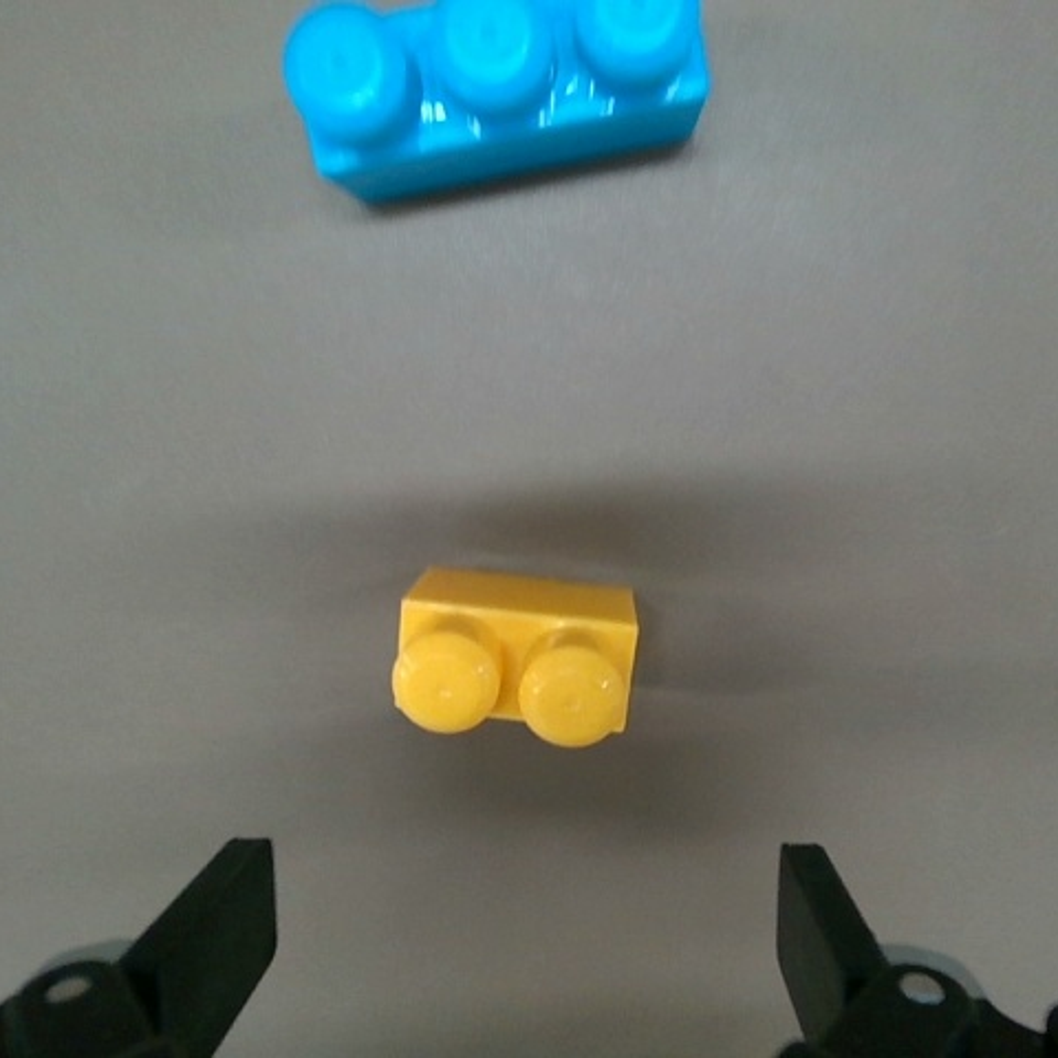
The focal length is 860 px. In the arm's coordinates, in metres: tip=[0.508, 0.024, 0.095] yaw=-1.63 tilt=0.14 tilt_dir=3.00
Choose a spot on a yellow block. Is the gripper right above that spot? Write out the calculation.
Yellow block: at (519, 655)
Spot straight below the gripper: (545, 743)
Gap right in the image ≈ -0.008 m
Gap up in the image ≈ 0.017 m
Image right, in the arm's axes = (cos(yaw), sin(yaw)) = (cos(-1.63), sin(-1.63)) = (-0.059, -0.998)
Image up, in the arm's axes = (-sin(yaw), cos(yaw)) = (0.998, -0.059)
Move = gap right × image right + gap up × image up = -0.008 × (-0.059, -0.998) + 0.017 × (0.998, -0.059) = (0.017, 0.007) m
New position = tip + move = (0.508, 0.024) + (0.017, 0.007) = (0.525, 0.031) m
Distance to move = √(0.017² + 0.007²) = 0.018 m
Lined up (within 0.02 m)? 0.018 < 0.02, so yes
